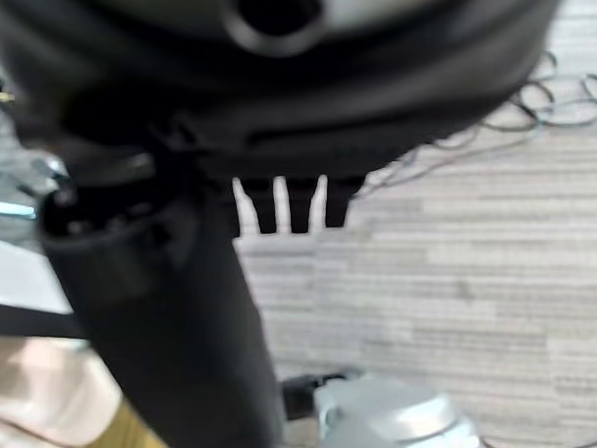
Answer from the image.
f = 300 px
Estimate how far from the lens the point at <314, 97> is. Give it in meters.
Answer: 0.047 meters
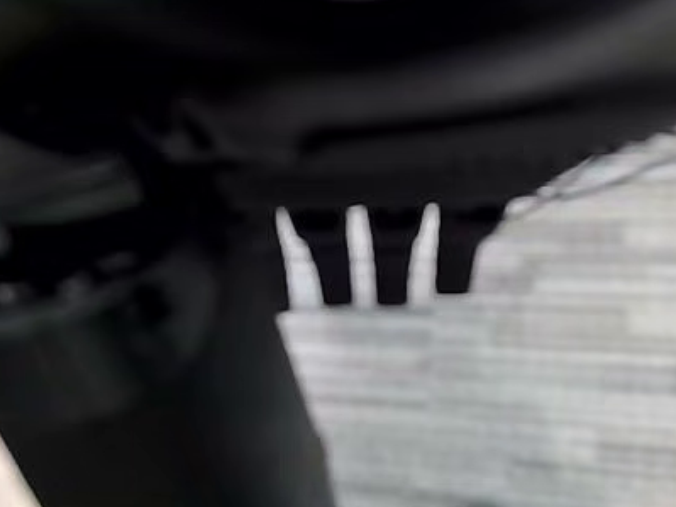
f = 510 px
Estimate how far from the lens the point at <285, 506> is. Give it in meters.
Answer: 0.065 meters
